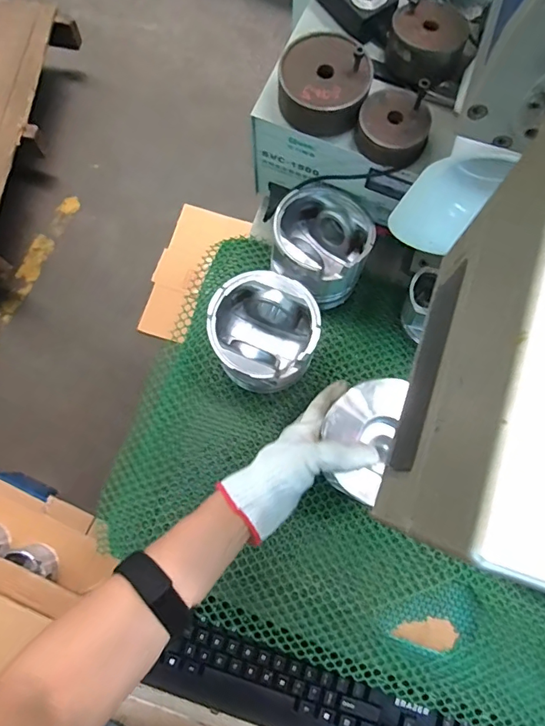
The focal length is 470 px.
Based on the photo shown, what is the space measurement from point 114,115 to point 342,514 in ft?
5.00

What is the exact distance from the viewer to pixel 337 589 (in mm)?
493

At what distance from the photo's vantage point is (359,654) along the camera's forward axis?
0.49m

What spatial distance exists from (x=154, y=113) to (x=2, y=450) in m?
1.18

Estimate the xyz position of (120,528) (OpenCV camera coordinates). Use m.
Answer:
(-0.169, 0.184, 0.520)

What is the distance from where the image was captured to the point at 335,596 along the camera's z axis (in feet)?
1.61

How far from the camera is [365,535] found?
0.51 meters

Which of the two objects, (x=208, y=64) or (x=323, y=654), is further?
(x=208, y=64)

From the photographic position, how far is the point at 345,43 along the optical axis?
0.45m

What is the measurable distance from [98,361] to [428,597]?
1186 millimetres

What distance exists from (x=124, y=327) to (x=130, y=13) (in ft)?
3.63

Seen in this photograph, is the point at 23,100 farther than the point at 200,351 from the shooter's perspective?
Yes

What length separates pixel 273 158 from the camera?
53.8cm

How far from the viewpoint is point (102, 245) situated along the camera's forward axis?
1.45m

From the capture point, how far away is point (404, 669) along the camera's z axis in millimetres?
484

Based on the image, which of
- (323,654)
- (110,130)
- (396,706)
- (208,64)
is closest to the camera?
(323,654)

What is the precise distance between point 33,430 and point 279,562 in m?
1.11

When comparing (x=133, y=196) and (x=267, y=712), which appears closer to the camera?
(x=267, y=712)

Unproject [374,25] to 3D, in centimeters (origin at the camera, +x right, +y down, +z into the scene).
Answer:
(10.5, -34.9, 48.2)

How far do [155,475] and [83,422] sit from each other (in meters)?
0.96

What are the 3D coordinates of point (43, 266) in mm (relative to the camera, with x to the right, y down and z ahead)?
(-695, -294, 1416)

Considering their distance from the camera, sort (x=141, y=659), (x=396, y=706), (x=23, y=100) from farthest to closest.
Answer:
(x=23, y=100) → (x=396, y=706) → (x=141, y=659)

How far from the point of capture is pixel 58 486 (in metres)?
1.33
